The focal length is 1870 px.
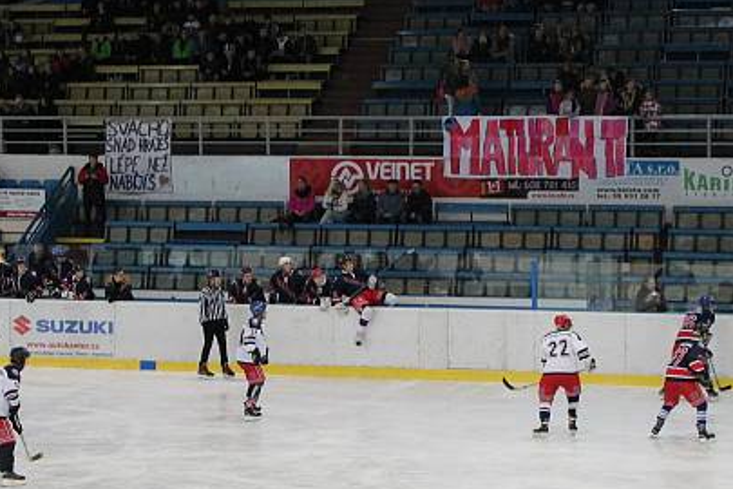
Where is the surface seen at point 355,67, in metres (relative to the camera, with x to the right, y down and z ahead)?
(-0.20, -3.26, 34.53)

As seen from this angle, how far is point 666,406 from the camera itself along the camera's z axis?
61.9 ft

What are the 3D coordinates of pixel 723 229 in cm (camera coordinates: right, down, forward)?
(497, -21, 2610)

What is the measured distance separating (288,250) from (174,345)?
7.06 ft

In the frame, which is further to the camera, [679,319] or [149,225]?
[149,225]

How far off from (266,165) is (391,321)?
5931mm

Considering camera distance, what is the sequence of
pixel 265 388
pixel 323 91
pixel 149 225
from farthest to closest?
pixel 323 91 > pixel 149 225 > pixel 265 388

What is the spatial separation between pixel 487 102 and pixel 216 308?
892cm

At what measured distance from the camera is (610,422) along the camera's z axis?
2036cm

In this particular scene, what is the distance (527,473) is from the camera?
1719 cm

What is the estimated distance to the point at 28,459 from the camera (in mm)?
17709

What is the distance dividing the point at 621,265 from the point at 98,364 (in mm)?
7257

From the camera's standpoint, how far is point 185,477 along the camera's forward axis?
16.9m

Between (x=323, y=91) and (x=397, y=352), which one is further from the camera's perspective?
(x=323, y=91)

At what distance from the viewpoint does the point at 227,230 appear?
2818cm

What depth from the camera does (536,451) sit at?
1846 centimetres

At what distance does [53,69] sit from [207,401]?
1349 centimetres

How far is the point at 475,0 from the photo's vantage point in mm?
34811

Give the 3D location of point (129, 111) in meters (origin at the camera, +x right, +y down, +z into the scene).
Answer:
(-4.22, -2.37, 33.17)

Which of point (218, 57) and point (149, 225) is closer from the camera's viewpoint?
point (149, 225)

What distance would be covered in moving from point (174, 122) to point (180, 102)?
1.44m

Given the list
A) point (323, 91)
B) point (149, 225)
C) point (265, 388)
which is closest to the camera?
point (265, 388)

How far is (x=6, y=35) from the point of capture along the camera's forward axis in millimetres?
35943
